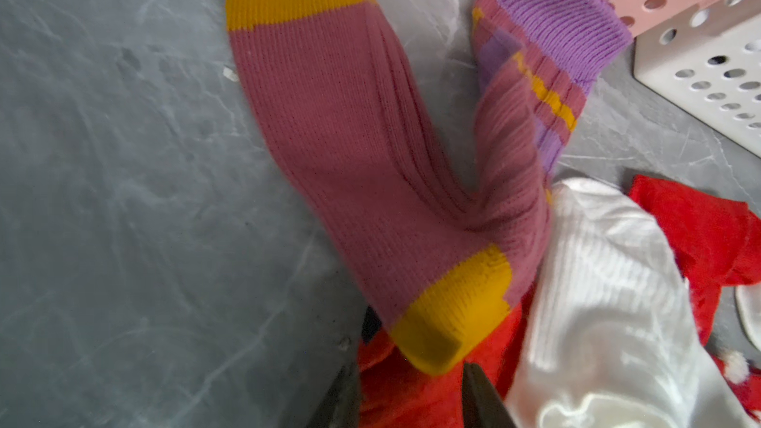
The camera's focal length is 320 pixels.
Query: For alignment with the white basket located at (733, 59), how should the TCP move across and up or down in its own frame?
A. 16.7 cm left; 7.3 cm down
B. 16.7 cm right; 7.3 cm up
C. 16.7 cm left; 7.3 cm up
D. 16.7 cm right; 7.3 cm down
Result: B. 16.7 cm right; 7.3 cm up
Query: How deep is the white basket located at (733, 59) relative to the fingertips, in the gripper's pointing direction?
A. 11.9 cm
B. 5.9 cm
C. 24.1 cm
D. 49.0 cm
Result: A. 11.9 cm
